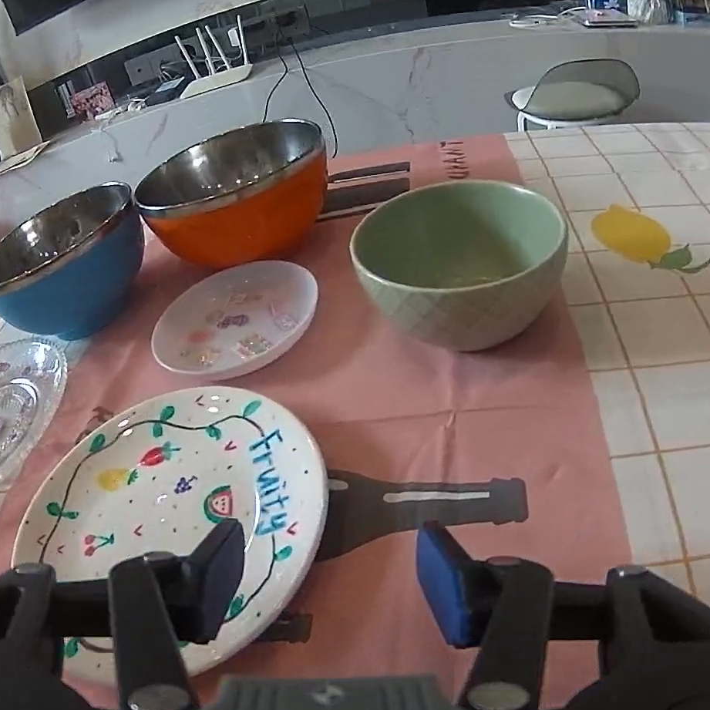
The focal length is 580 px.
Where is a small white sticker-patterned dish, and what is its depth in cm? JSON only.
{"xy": [237, 328], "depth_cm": 31.8}
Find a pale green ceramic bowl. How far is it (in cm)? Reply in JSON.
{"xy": [460, 262], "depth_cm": 28.5}
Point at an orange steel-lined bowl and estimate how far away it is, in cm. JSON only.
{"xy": [237, 200], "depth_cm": 29.9}
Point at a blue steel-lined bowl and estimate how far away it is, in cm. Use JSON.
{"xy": [63, 270], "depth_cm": 30.9}
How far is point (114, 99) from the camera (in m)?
1.571
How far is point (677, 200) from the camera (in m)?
0.311
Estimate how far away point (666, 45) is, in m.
1.030
